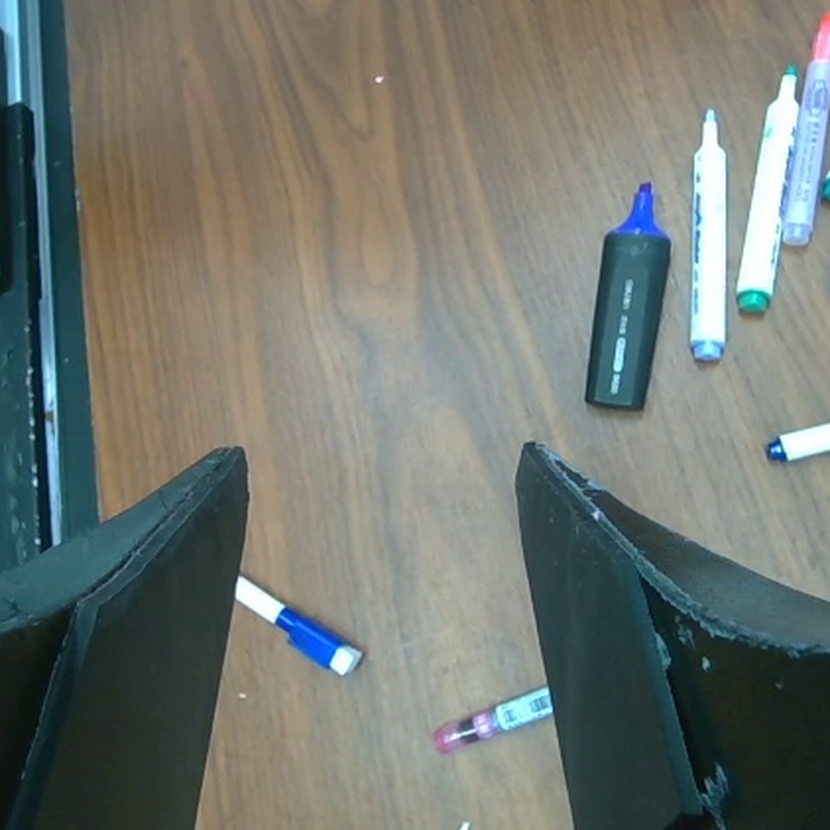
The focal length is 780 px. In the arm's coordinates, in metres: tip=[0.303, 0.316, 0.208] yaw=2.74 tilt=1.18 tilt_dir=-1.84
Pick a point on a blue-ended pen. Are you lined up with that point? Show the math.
Blue-ended pen: at (299, 630)
Where the gripper would land if lowered vertically: (527, 536)
Offset right in the picture ≈ -0.100 m
Offset up in the picture ≈ -0.039 m
Picture right, in the arm's axes = (cos(yaw), sin(yaw)) = (cos(2.74), sin(2.74)) = (-0.920, 0.391)
Picture up, in the arm's axes = (-sin(yaw), cos(yaw)) = (-0.391, -0.920)
Move = offset right × picture right + offset up × picture up = -0.100 × (-0.920, 0.391) + (-0.039) × (-0.391, -0.920) = (0.107, -0.003) m
Target = tip + move = (0.303, 0.316) + (0.107, -0.003) = (0.410, 0.313) m
Distance to move = √(0.107² + (-0.003)²) = 0.107 m
Lined up (within 0.02 m)? 0.107 ≥ 0.02, so no
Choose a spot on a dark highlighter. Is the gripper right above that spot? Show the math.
Dark highlighter: at (632, 305)
Where the gripper would land if lowered vertically: (527, 536)
Offset right in the picture ≈ 0.050 m
Offset up in the picture ≈ 0.091 m
Picture right, in the arm's axes = (cos(yaw), sin(yaw)) = (cos(2.74), sin(2.74)) = (-0.920, 0.391)
Picture up, in the arm's axes = (-sin(yaw), cos(yaw)) = (-0.391, -0.920)
Move = offset right × picture right + offset up × picture up = 0.050 × (-0.920, 0.391) + 0.091 × (-0.391, -0.920) = (-0.082, -0.064) m
Target = tip + move = (0.303, 0.316) + (-0.082, -0.064) = (0.221, 0.252) m
Distance to move = √((-0.082)² + (-0.064)²) = 0.104 m
Lined up (within 0.02 m)? 0.104 ≥ 0.02, so no
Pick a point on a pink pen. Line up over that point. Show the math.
Pink pen: at (496, 722)
Where the gripper would land if lowered vertically: (527, 536)
Offset right in the picture ≈ -0.015 m
Offset up in the picture ≈ -0.073 m
Picture right, in the arm's axes = (cos(yaw), sin(yaw)) = (cos(2.74), sin(2.74)) = (-0.920, 0.391)
Picture up, in the arm's axes = (-sin(yaw), cos(yaw)) = (-0.391, -0.920)
Move = offset right × picture right + offset up × picture up = -0.015 × (-0.920, 0.391) + (-0.073) × (-0.391, -0.920) = (0.042, 0.061) m
Target = tip + move = (0.303, 0.316) + (0.042, 0.061) = (0.345, 0.377) m
Distance to move = √(0.042² + 0.061²) = 0.074 m
Lined up before moving (within 0.02 m)? 0.074 ≥ 0.02, so no
